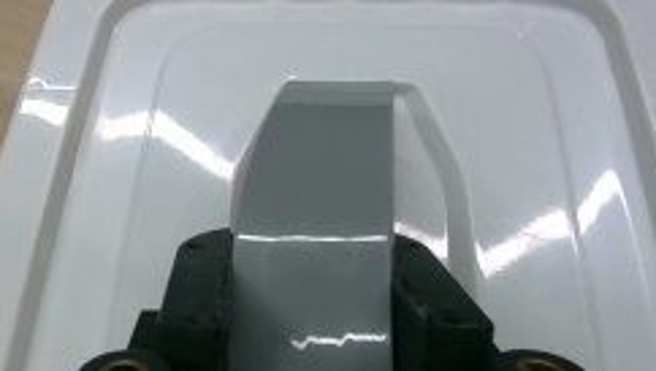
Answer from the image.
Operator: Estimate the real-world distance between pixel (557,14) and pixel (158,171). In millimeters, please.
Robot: 146 mm.
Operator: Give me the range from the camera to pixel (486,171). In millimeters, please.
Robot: 189 mm.
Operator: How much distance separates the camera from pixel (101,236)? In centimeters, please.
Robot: 17.2 cm.
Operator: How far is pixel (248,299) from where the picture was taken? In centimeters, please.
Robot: 8.8 cm.
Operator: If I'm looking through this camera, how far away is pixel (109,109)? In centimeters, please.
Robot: 19.5 cm.
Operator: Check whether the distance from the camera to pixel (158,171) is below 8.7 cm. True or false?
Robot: False.
